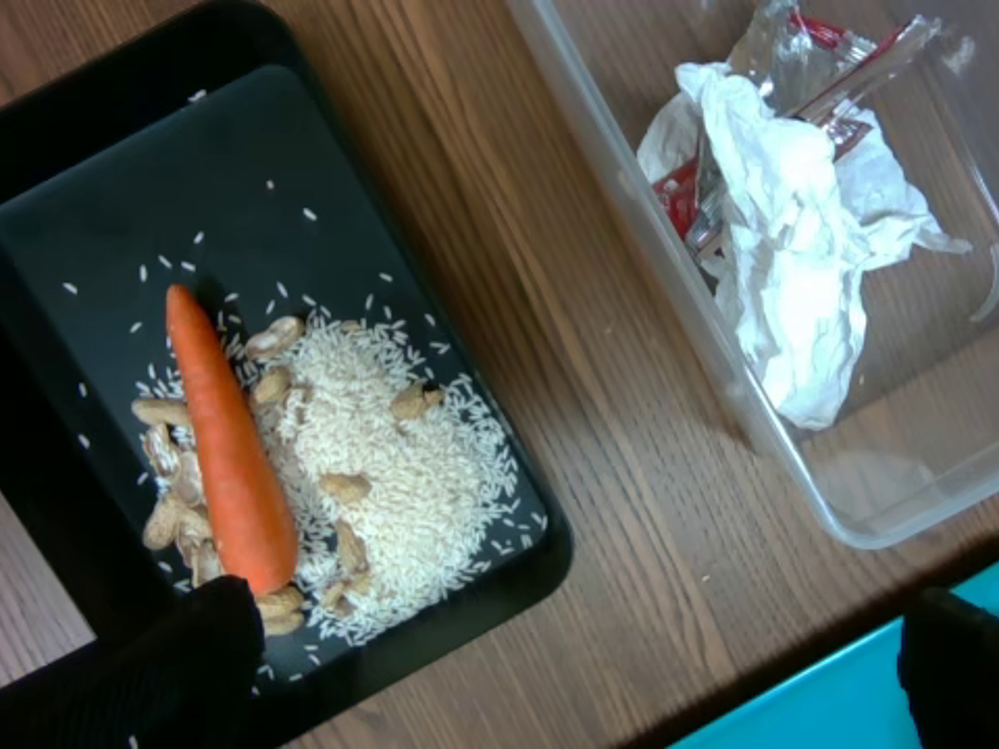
**Please determine whether the teal tray at pixel 837,706 is within 10 centimeters of the gripper's fingertips in straight-line distance. True or false?**
False

**Is the black tray at pixel 73,188 to the right of the teal tray at pixel 837,706 or to the left of it, in the image?**
Left

**To move toward the black tray at pixel 73,188, should the gripper go up or down in the image?**
Up

